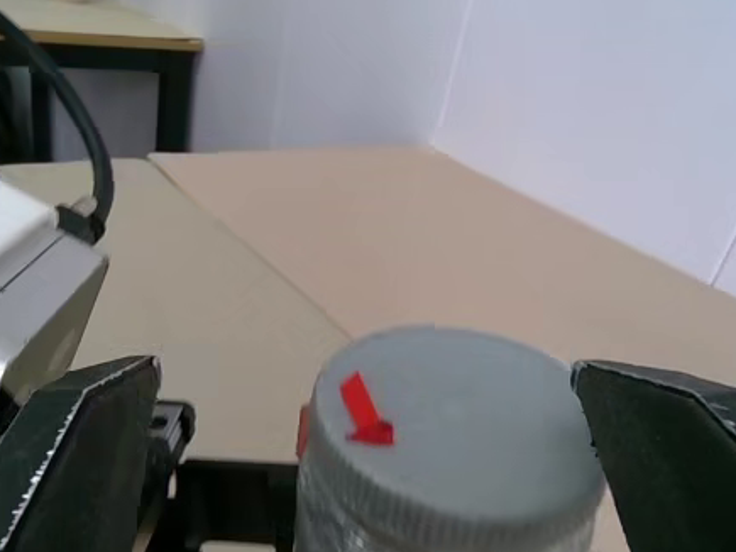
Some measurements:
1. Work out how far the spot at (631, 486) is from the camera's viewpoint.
8.9cm.
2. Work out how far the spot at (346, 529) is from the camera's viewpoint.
10.1cm.
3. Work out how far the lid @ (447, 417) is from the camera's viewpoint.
9.9cm.
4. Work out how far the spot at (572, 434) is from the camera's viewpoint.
9.9cm.
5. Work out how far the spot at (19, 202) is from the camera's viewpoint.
12.2cm.
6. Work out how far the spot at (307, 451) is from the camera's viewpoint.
10.6cm.
